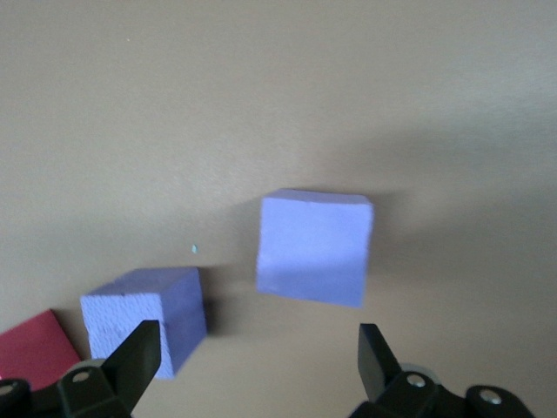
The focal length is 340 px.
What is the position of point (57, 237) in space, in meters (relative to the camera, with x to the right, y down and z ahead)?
(-0.188, 0.021, 0.282)

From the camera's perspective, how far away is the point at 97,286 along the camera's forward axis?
283mm

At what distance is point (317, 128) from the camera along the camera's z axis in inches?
9.47

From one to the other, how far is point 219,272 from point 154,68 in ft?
0.53

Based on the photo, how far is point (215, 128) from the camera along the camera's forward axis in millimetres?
251

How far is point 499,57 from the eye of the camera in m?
0.22

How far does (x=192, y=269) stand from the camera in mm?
261

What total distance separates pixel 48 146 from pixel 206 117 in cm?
13.7

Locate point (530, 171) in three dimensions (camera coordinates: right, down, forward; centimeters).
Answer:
(16.8, -2.7, 22.5)

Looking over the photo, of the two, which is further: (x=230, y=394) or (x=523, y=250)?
(x=230, y=394)

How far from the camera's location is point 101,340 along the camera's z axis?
0.22 metres

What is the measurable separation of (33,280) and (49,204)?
7.1 centimetres

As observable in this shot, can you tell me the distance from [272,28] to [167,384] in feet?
0.97

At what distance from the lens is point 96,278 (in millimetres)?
282

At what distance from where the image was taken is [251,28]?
0.779ft

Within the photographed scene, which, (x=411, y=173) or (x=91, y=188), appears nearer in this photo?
(x=411, y=173)

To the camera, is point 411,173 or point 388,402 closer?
point 388,402

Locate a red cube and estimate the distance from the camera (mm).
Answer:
(34, 349), 268 mm
